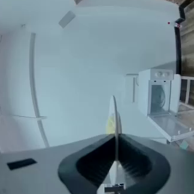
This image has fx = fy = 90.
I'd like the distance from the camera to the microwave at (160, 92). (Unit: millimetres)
800 millimeters.
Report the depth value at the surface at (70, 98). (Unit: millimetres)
1194 millimeters.
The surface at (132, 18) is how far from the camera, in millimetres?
808 millimeters.
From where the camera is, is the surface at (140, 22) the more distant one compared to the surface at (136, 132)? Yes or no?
No.
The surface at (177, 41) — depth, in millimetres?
748 millimeters.
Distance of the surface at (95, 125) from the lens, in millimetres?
1236 millimeters.
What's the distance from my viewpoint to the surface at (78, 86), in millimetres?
1136 millimeters.
